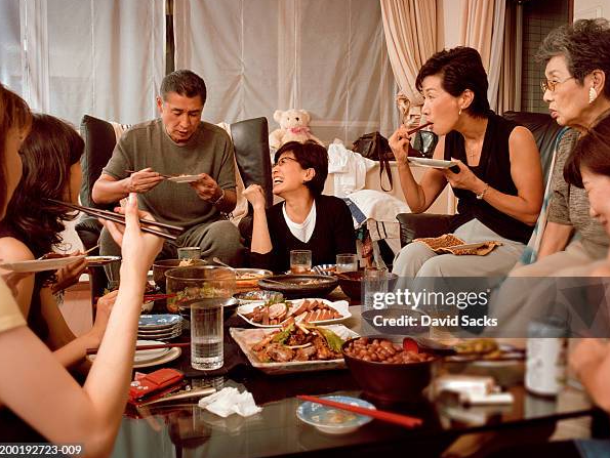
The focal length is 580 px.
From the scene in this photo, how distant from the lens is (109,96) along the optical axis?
11.2 ft

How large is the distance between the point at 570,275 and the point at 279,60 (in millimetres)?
3407

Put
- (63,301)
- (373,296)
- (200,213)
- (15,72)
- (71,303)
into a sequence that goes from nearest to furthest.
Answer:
(373,296)
(63,301)
(71,303)
(200,213)
(15,72)

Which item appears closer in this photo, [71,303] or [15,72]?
[71,303]

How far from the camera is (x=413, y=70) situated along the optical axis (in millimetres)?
3816

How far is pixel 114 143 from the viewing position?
8.17 ft

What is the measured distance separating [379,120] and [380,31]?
593 mm

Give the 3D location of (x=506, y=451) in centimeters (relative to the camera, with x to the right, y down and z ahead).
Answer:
(17, 19, 48)

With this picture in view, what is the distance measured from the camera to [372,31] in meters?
3.87

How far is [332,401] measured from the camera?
63 centimetres

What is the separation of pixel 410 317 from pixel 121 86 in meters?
3.18

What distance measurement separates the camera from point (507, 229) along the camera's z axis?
118 centimetres

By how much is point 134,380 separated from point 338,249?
3.83ft

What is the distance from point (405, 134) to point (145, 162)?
3.74ft

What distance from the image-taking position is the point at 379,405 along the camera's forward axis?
623 mm

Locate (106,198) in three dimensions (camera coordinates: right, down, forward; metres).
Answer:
(-0.73, -0.11, 2.13)

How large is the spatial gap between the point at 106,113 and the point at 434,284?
10.3ft

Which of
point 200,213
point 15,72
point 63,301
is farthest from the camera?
point 15,72

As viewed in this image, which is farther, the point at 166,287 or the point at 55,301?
the point at 166,287

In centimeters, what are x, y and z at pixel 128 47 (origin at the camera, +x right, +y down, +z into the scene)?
(-105, -108, 343)

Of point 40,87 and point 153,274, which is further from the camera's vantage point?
point 40,87

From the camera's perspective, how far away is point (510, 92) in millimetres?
3758

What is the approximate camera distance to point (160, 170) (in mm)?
2310
